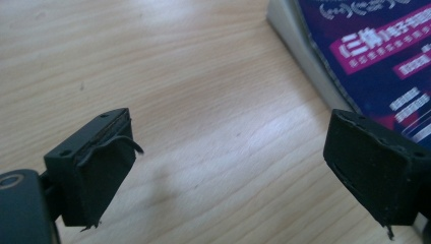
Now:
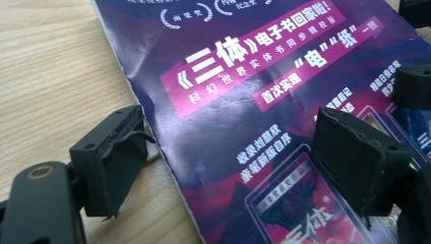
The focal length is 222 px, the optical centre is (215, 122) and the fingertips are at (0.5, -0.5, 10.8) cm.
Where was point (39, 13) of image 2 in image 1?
[228, 17]
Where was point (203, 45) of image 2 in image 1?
[351, 31]
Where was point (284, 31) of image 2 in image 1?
[408, 26]
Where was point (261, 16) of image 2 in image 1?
[388, 16]
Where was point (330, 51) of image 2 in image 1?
out of view
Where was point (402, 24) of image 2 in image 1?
out of view
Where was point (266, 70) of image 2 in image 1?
[399, 53]
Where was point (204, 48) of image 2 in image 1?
[352, 33]
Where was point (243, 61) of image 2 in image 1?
[381, 45]
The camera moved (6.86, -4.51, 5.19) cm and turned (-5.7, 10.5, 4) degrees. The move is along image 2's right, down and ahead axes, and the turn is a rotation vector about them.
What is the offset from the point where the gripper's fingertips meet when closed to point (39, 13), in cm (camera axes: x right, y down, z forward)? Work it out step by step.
In image 1: (228, 17)
Lens distortion: small
With the camera's turn undone = (228, 17) rotated by (5.7, -10.5, -4) degrees = (178, -12)
Parallax in x = 178 - 39 = 139 px
Pixels from centre = 178 - 215 = -37 px
Depth = (focal length · move right - pixels from centre · move ahead) / parallax = (222 · 6.86 - (-37) · 5.19) / 139 = (1522.92 - (-192.03)) / 139 = 1714.95 / 139 = 12.3 cm
Right of the camera ≈ -9.9 cm
Down from the camera ≈ -6.1 cm
Offset = (right, down, depth) - fingertips = (-9.9, -6.1, 12.3) - (0.5, -0.5, 10.8) = (-10.4, -5.6, 1.5) cm
Would closing now pinch that exact spot? no
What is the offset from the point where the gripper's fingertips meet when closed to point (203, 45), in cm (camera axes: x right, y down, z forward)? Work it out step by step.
In image 1: (351, 31)
Lens distortion: small
With the camera's turn undone = (351, 31) rotated by (5.7, -10.5, -4) degrees = (298, 6)
Parallax in x = 298 - 203 = 95 px
Pixels from centre = 298 - 215 = 83 px
Depth = (focal length · move right - pixels from centre · move ahead) / parallax = (222 · 6.86 - 83 · 5.19) / 95 = (1522.92 - 430.77) / 95 = 1092.15 / 95 = 11.5 cm
Right of the camera = (x - centre x) · depth / focal length = (203 - 215) · 11.5 / 222 = -0.6 cm
Down from the camera = (y - centre y) · depth / focal length = (45 - 122) · 11.5 / 222 = -4.0 cm
Offset = (right, down, depth) - fingertips = (-0.6, -4.0, 11.5) - (0.5, -0.5, 10.8) = (-1.1, -3.5, 0.7) cm
Would closing now pinch that exact spot? no
